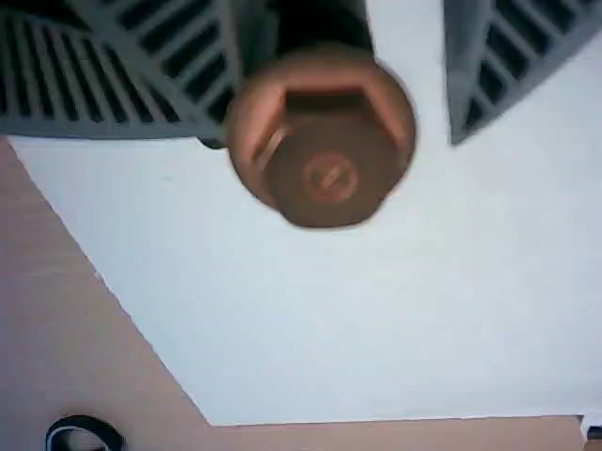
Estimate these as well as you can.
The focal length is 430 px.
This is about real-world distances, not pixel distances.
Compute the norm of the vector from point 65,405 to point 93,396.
My estimate is 12 mm.
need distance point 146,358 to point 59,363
Just about 39 mm.
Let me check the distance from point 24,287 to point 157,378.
Just about 80 mm.
